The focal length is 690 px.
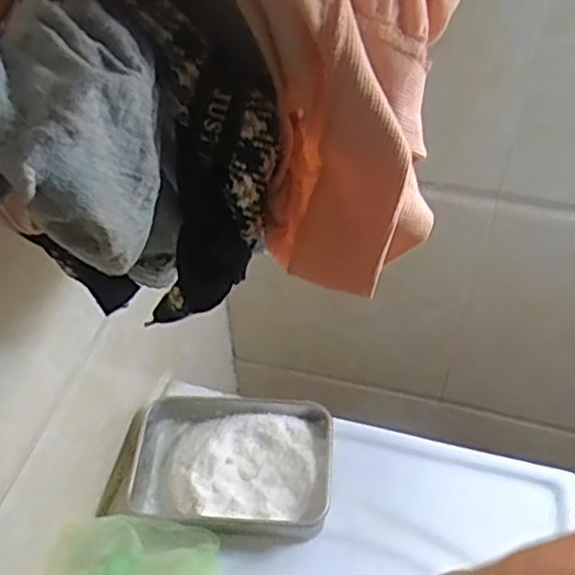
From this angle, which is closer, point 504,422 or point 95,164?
point 95,164

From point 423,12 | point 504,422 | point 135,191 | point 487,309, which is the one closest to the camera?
point 135,191

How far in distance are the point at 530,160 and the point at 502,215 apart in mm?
55

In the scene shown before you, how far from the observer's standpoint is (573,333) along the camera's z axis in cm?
64.7

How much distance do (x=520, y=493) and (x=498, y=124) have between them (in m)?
0.277

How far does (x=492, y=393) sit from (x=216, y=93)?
0.627 m

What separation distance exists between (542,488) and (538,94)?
291 mm

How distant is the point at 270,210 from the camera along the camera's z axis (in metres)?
0.229

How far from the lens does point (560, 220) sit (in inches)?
21.76

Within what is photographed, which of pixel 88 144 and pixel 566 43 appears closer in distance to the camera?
pixel 88 144

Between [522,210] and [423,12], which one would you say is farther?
[522,210]

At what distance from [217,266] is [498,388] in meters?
0.572

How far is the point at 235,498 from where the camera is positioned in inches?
20.47

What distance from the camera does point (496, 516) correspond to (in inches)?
20.65

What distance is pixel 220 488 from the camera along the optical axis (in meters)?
0.524

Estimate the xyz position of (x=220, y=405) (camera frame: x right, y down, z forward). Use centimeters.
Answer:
(-5.4, 9.5, 55.5)

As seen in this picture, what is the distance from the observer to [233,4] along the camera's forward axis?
0.620ft

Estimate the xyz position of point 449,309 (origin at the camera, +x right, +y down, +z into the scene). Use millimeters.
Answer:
(156, 21, 670)

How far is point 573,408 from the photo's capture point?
0.726 meters

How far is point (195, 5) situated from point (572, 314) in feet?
1.741

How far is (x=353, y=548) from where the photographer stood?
50.6 centimetres

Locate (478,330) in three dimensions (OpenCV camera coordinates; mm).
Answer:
(187, 43, 682)

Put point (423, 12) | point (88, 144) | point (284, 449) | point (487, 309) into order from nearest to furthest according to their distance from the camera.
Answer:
point (88, 144) < point (423, 12) < point (284, 449) < point (487, 309)
